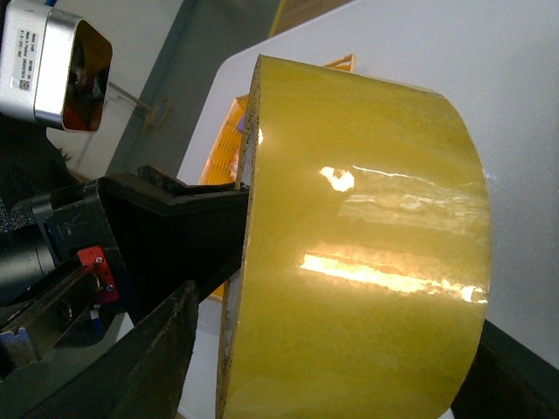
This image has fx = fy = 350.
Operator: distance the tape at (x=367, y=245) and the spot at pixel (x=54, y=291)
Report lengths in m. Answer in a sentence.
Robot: As the crow flies, the tape at (x=367, y=245) to the spot at pixel (x=54, y=291) is 0.079 meters.
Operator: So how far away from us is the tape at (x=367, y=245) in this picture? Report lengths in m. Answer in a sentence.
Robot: Looking through the camera, the tape at (x=367, y=245) is about 0.067 meters away.
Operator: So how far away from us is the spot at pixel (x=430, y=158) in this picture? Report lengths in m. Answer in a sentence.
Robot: The spot at pixel (x=430, y=158) has a depth from the camera of 0.072 meters.
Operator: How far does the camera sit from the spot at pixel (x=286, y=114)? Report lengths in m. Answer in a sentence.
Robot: The estimated depth of the spot at pixel (x=286, y=114) from the camera is 0.072 meters.
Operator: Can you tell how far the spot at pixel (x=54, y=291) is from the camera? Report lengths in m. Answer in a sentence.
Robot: The range from the camera to the spot at pixel (x=54, y=291) is 0.089 meters.
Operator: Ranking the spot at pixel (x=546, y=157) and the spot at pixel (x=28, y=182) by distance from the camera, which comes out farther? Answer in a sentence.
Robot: Between the spot at pixel (x=28, y=182) and the spot at pixel (x=546, y=157), the one that lies farther from the camera is the spot at pixel (x=546, y=157).
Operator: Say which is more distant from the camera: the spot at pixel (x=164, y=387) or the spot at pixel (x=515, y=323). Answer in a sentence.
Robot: Out of the spot at pixel (x=164, y=387) and the spot at pixel (x=515, y=323), the one further from the camera is the spot at pixel (x=515, y=323).
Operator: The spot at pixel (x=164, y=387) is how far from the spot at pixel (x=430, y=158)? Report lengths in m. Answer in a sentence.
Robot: Taking depth into account, the spot at pixel (x=430, y=158) and the spot at pixel (x=164, y=387) are 0.077 meters apart.
